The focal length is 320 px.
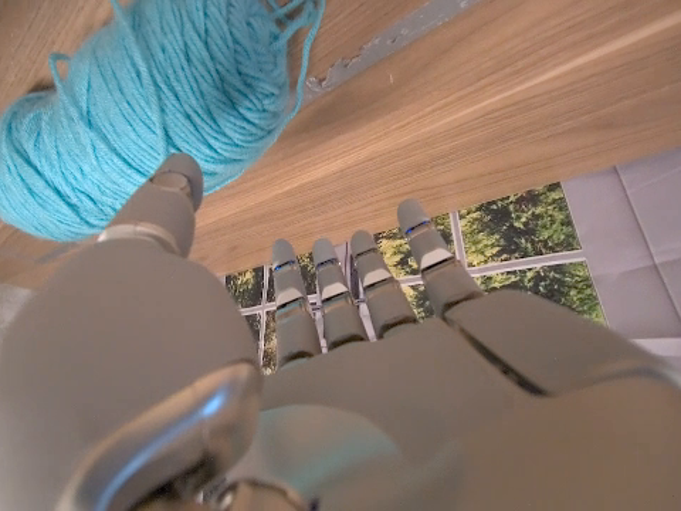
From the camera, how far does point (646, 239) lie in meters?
0.37

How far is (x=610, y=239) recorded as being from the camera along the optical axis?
0.38m

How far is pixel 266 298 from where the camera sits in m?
0.57

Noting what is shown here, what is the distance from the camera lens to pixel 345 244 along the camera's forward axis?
526mm

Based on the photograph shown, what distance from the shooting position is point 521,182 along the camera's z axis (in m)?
0.41

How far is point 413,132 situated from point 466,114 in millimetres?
45

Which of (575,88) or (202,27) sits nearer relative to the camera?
(202,27)

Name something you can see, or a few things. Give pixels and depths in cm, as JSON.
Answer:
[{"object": "teal yarn ball", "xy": [149, 107], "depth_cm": 15.6}]

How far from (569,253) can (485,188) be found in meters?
0.11

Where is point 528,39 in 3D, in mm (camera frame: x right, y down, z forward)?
(131, -142, 254)

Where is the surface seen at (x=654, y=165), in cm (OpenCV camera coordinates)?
(32.5, -8.6, 39.3)

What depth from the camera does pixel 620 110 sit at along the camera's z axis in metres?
0.33

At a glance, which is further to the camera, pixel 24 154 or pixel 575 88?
pixel 575 88

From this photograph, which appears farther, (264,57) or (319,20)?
(319,20)

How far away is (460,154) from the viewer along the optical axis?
1.173 feet

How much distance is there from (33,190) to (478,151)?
40.1 centimetres

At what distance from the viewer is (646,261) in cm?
36.4

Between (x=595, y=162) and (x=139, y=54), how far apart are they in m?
0.44
